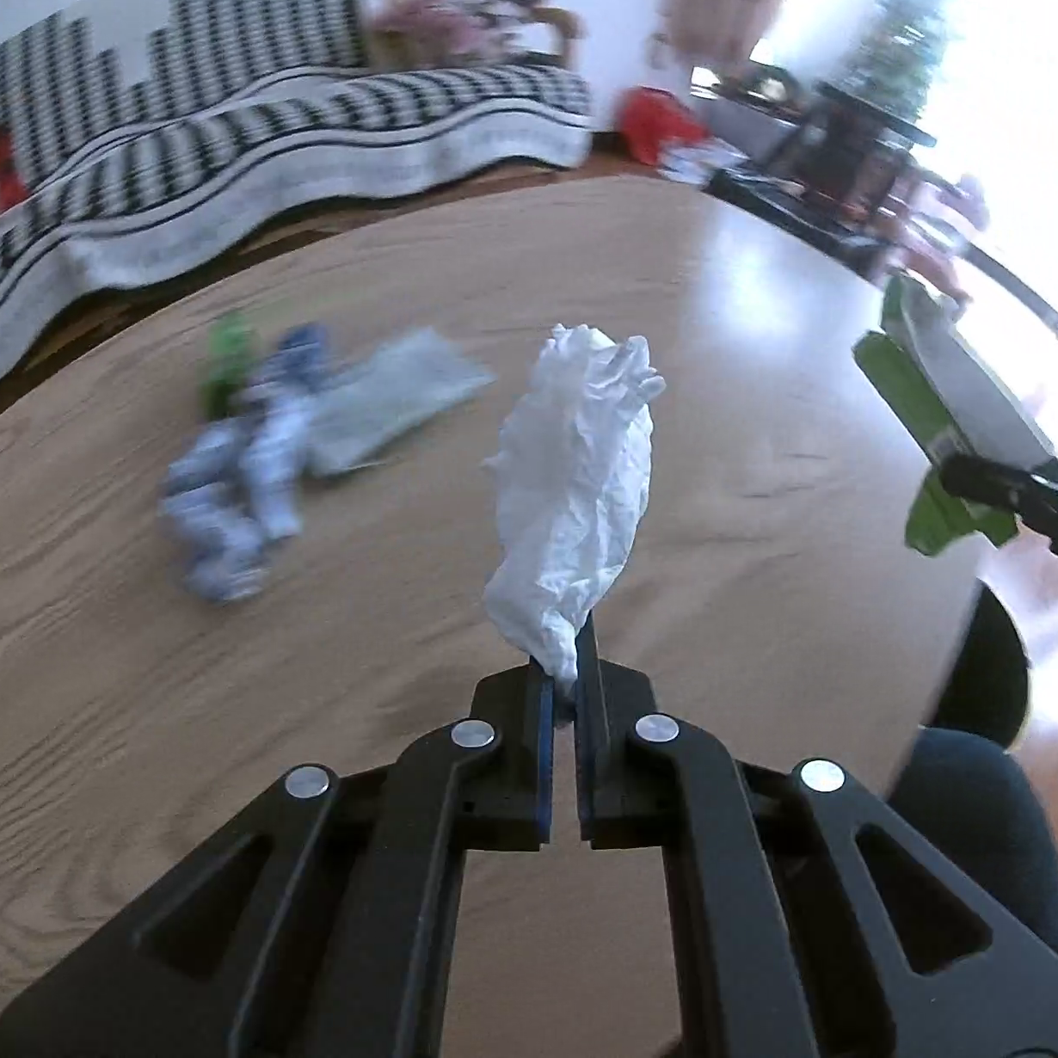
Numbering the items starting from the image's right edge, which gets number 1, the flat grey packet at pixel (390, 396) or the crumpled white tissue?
The crumpled white tissue
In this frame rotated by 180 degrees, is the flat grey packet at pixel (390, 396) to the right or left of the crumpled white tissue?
Right
